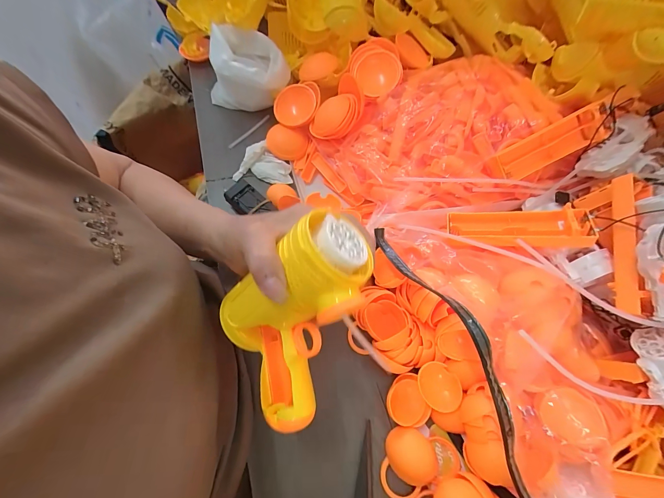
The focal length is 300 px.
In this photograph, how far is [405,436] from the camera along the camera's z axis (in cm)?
25.7

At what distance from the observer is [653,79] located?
0.305 metres

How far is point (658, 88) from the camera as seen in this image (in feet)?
1.022

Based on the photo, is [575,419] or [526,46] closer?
[575,419]

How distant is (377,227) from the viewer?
30.2 centimetres

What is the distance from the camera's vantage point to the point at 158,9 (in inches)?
46.78

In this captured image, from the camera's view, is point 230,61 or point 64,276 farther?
point 230,61

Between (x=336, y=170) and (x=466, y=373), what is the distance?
0.843ft

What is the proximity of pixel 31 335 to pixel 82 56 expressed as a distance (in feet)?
4.550

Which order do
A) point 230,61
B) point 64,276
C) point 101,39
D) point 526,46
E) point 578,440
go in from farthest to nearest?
point 101,39 > point 230,61 > point 526,46 > point 578,440 > point 64,276

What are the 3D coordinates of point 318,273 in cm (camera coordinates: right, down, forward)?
(-0.8, 1.5, 17.8)

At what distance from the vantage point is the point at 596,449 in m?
0.226

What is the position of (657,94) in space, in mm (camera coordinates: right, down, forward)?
(343, -163, 316)

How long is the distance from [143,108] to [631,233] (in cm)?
80.5

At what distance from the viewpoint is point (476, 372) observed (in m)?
0.260

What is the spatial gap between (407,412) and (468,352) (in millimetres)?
75

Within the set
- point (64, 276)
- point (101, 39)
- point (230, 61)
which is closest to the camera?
point (64, 276)

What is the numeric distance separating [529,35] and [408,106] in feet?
0.459

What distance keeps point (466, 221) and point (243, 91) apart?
32.8 cm

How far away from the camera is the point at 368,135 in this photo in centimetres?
35.8

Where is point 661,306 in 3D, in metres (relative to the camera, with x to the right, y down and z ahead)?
(0.225, 0.039, 0.205)

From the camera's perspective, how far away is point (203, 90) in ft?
1.472

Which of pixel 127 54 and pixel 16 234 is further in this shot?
pixel 127 54
